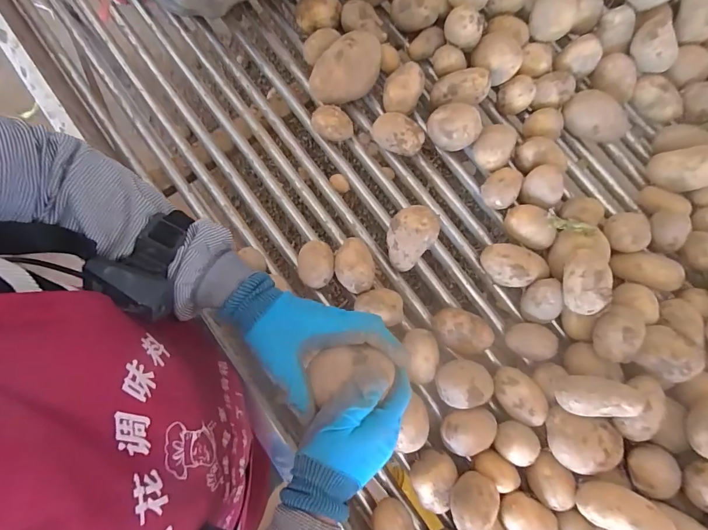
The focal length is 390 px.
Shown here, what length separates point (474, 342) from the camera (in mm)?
495

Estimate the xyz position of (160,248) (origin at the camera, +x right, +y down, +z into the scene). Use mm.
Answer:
(-166, -14, 338)

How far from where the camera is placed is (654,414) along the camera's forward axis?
17.33 inches

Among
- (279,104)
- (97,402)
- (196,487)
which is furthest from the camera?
(279,104)

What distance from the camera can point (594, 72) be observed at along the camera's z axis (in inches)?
22.95

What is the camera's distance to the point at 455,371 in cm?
47.9

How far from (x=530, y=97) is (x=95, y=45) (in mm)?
668

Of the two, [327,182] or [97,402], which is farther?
[327,182]

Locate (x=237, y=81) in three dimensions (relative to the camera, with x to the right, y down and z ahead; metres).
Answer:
(-0.179, -0.284, 0.607)

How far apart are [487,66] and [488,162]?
0.451 feet

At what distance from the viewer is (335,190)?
58.1cm

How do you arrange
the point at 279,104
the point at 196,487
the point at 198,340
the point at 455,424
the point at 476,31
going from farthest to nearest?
the point at 279,104 → the point at 476,31 → the point at 455,424 → the point at 198,340 → the point at 196,487

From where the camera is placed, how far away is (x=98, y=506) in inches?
8.13

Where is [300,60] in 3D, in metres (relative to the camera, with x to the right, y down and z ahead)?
(-0.087, -0.332, 0.639)

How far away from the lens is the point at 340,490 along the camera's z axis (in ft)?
0.99

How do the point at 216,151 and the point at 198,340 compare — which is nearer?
the point at 198,340

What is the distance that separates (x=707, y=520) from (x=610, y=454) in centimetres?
12.9

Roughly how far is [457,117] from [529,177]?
127 mm

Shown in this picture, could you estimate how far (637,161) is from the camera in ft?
1.93

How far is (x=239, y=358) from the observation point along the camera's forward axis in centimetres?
50.3

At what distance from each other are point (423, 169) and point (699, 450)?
1.553 feet

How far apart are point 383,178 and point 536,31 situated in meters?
0.30

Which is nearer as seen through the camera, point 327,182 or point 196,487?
point 196,487
